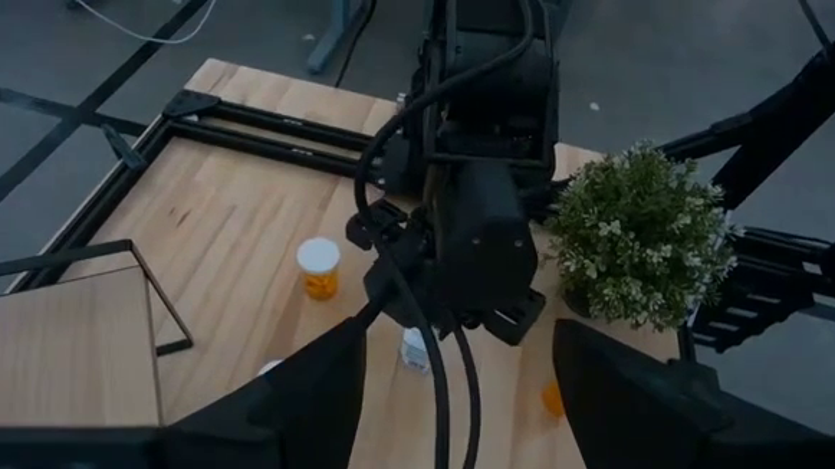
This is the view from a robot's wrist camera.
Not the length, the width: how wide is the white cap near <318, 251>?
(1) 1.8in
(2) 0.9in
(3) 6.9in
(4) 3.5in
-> (1)
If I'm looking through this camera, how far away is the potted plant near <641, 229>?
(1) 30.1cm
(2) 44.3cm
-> (2)
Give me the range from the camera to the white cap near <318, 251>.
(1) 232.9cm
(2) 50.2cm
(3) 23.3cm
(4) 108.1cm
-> (2)
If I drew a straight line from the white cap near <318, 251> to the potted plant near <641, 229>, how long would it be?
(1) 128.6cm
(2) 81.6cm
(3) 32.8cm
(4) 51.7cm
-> (3)
